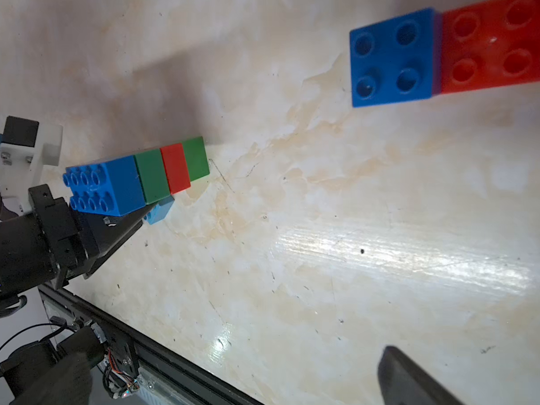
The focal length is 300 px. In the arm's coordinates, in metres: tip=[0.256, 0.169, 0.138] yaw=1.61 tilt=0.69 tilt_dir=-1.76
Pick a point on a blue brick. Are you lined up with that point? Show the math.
Blue brick: pixel (396, 47)
Spot straight below the gripper: (363, 230)
Gap right in the picture ≈ 0.014 m
Gap up in the picture ≈ 0.096 m
Picture right, in the arm's axes = (cos(yaw), sin(yaw)) = (cos(1.61), sin(1.61)) = (-0.039, 0.999)
Picture up, in the arm's axes = (-sin(yaw), cos(yaw)) = (-0.999, -0.039)
Move = gap right × picture right + gap up × picture up = 0.014 × (-0.039, 0.999) + 0.096 × (-0.999, -0.039) = (-0.096, 0.010) m
Goal = tip + move = (0.256, 0.169) + (-0.096, 0.010) = (0.160, 0.179) m
Length of the move = √((-0.096)² + 0.010²) = 0.097 m
Lined up (within 0.02 m)? 0.097 ≥ 0.02, so no
